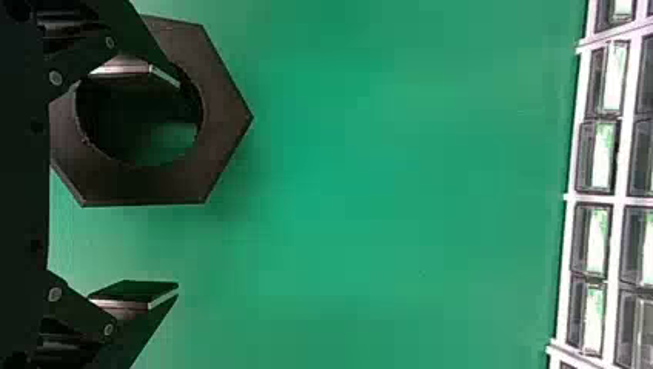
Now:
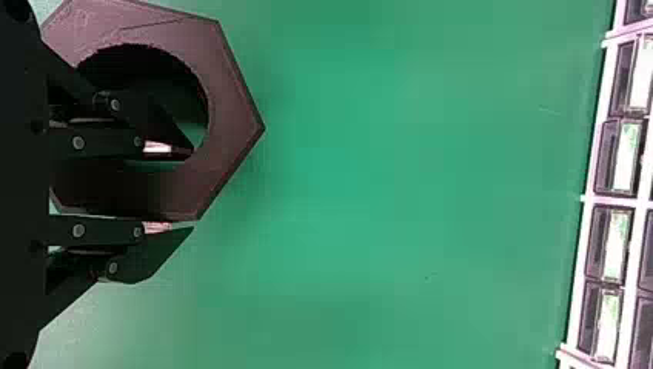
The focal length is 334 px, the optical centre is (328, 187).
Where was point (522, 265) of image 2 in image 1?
[509, 262]
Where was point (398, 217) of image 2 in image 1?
[386, 218]
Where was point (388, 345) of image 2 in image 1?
[381, 342]
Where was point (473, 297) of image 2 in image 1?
[462, 294]
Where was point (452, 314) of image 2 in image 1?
[442, 311]
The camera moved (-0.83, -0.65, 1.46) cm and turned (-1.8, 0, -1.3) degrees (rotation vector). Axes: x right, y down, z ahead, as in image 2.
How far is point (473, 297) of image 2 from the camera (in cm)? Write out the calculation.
Same point in image 1: (462, 294)
Lens distortion: small
Corrected for the turn = (462, 294) rotated by (1.8, 0, 1.3) degrees = (458, 286)
Shift in x = 458 - 473 = -15 px
Pixels from centre = 458 - 328 = 130 px
Depth = (focal length * move right - pixels from centre * move ahead) / shift = (334 * (-0.83) - 130 * 1.46) / (-15) = (-277.22 - 189.8) / (-15) = -467.02 / (-15) = 31.1 cm
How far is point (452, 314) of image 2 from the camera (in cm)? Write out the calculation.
Same point in image 1: (442, 311)
Lens distortion: small
Corrected for the turn = (442, 311) rotated by (1.8, 0, 1.3) degrees = (438, 302)
Shift in x = 438 - 452 = -14 px
Pixels from centre = 438 - 328 = 110 px
Depth = (focal length * move right - pixels from centre * move ahead) / shift = (334 * (-0.83) - 110 * 1.46) / (-14) = (-277.22 - 160.6) / (-14) = -437.82 / (-14) = 31.3 cm
